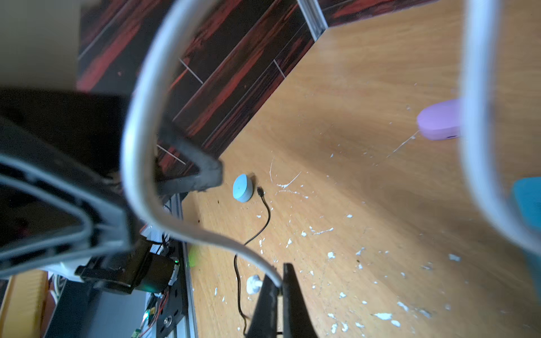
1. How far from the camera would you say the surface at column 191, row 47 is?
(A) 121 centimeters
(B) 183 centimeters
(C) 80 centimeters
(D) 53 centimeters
(D)
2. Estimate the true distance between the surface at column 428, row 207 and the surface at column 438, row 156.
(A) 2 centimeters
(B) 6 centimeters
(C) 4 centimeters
(B)
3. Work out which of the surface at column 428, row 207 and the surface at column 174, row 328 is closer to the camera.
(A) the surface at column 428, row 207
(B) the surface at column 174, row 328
(A)
